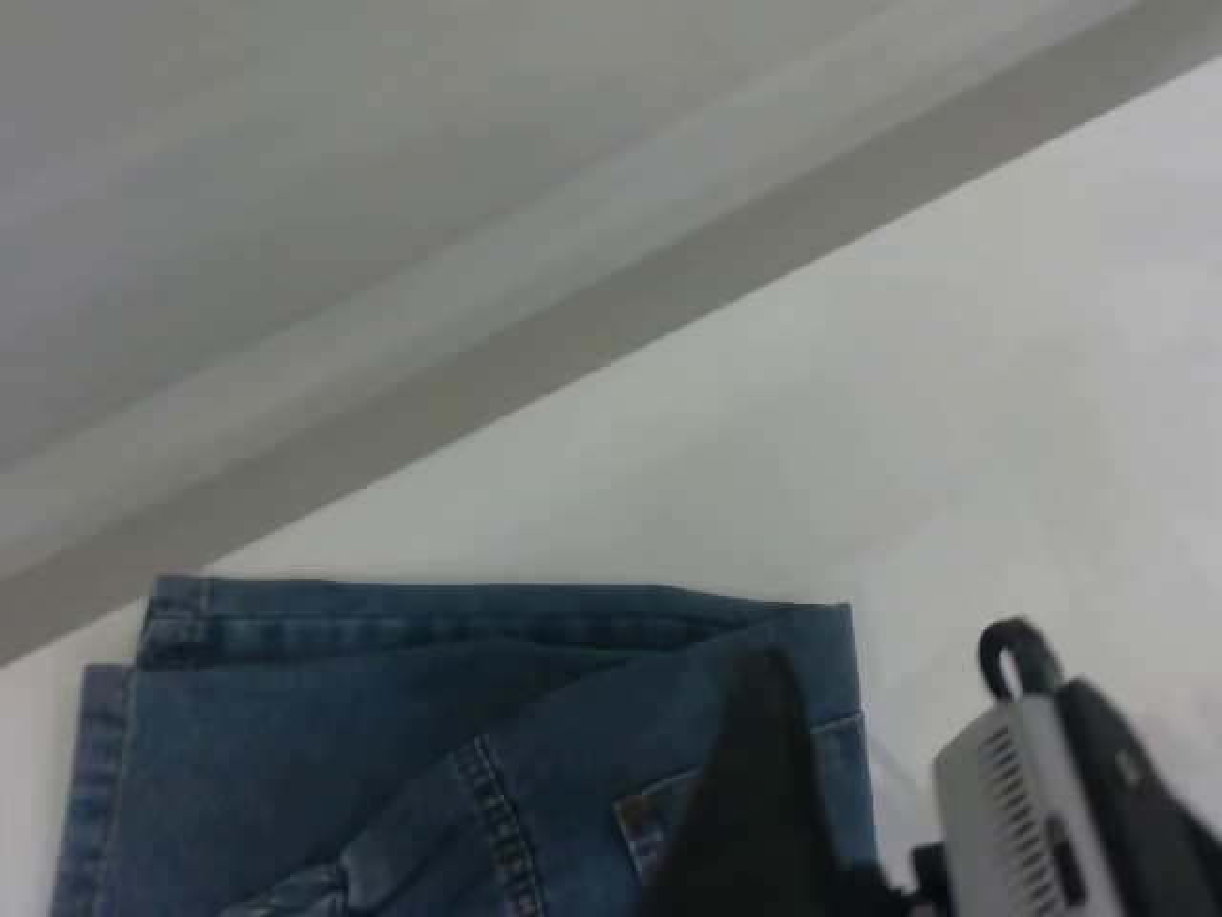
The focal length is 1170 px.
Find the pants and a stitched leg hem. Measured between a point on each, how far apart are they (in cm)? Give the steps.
Pants: at (422, 767), depth: about 43.5 cm
Stitched leg hem: at (480, 616), depth: about 45.1 cm
Difference in the image plane: about 5.7 cm
Depth difference = 45.1 - 43.5 = 1.6 cm
Straight-line distance = sqrt(difference in the image plane^2 + depth difference^2) = sqrt(5.7^2 + 1.6^2) = 5.9 cm
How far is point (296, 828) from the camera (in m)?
0.428
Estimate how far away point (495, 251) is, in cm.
48.1
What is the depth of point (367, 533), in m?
0.462
